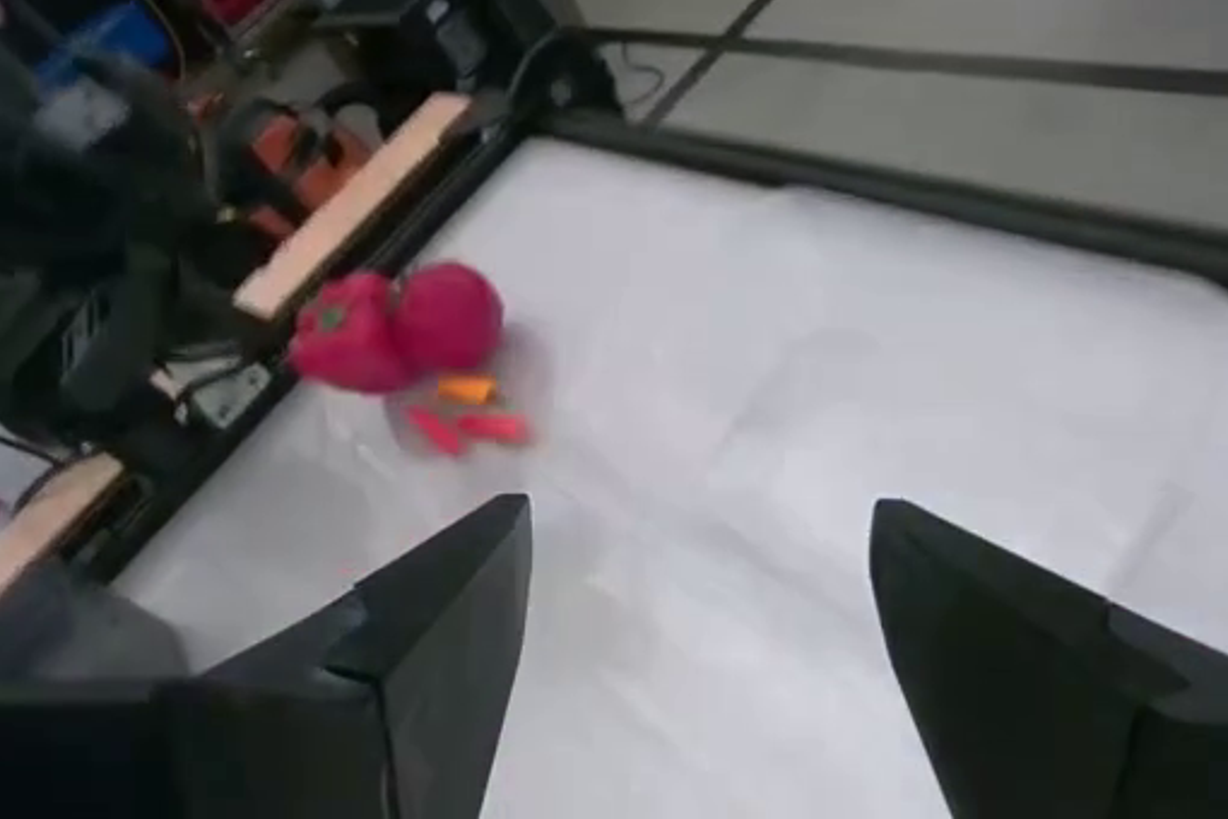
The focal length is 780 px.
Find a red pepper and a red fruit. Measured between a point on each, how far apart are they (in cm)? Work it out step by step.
Red pepper: pixel (345, 352), depth ≈ 46.3 cm
Red fruit: pixel (446, 316), depth ≈ 45.4 cm
Gap in the image plane ≈ 6.6 cm
Depth gap = 46.3 - 45.4 = 0.9 cm
Total distance = √(gap in the image plane² + depth gap²) = √(6.6² + 0.9²) = 6.7 cm
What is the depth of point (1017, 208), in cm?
37.3
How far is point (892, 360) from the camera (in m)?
0.372
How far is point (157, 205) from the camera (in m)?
0.369
